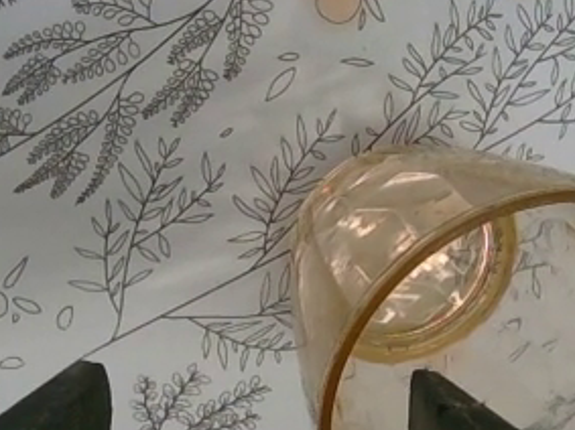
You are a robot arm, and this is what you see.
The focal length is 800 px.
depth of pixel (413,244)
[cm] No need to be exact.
12 cm.
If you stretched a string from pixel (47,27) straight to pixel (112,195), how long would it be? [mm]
39 mm.
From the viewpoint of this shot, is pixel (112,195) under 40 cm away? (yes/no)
Yes.
